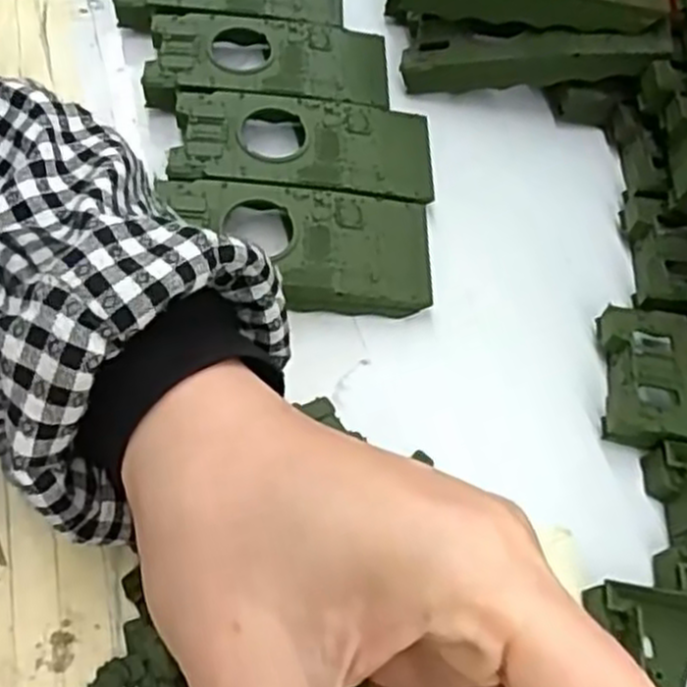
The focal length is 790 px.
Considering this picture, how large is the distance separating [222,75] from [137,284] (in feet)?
0.575

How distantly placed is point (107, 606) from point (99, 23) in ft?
0.864

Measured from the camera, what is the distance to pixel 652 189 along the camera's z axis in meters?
0.317

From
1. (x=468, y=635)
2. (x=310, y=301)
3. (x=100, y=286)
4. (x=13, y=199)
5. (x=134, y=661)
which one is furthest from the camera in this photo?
(x=310, y=301)

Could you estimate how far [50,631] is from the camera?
23.8 centimetres

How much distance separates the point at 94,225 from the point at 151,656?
0.418 feet

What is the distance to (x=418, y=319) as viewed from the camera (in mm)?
301

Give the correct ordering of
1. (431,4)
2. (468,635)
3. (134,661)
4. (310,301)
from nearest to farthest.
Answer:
1. (468,635)
2. (134,661)
3. (310,301)
4. (431,4)

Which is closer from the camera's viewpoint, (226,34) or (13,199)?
(13,199)

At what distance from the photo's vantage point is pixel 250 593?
0.156 meters

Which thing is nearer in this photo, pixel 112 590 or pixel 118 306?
pixel 118 306

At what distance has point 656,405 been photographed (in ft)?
0.900

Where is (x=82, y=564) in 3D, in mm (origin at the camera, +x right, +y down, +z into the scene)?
(-82, 68, 247)

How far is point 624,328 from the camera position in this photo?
28.7 centimetres

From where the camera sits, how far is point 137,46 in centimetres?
34.8

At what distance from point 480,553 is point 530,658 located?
1.8 centimetres

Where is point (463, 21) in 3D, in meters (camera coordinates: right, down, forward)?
(0.051, -0.138, 0.332)

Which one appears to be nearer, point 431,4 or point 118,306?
point 118,306

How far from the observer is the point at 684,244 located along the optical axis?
304mm

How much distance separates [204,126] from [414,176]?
0.086m

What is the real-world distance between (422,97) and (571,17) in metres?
0.067

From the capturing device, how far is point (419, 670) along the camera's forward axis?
18.6 centimetres

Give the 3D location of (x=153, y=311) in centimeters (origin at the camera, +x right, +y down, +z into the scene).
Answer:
(-4.4, -0.8, 17.8)
